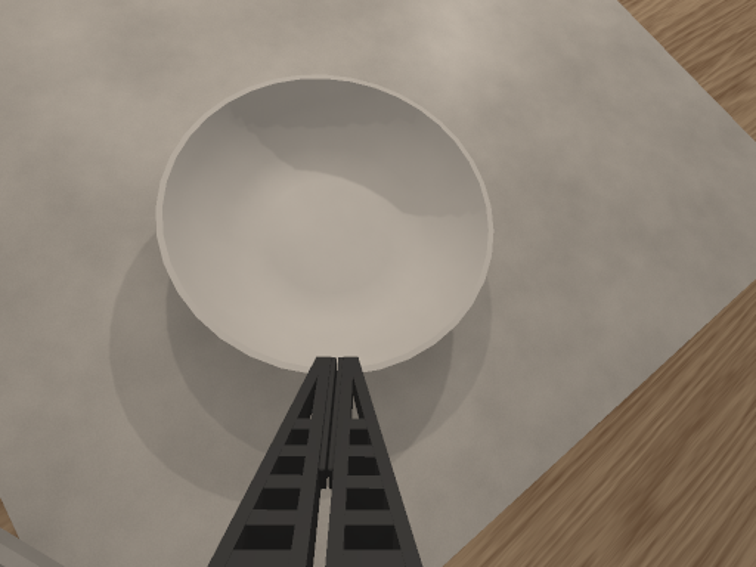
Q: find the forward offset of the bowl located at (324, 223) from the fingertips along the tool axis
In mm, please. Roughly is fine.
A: 139 millimetres forward.
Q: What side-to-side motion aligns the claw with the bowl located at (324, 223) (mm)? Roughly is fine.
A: About 18 millimetres left.
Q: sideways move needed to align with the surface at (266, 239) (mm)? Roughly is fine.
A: Best guess: 50 millimetres left.
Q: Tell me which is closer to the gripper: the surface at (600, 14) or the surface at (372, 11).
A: The surface at (372, 11) is closer.
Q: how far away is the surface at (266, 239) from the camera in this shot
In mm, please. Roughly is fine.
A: Close to 259 millimetres.
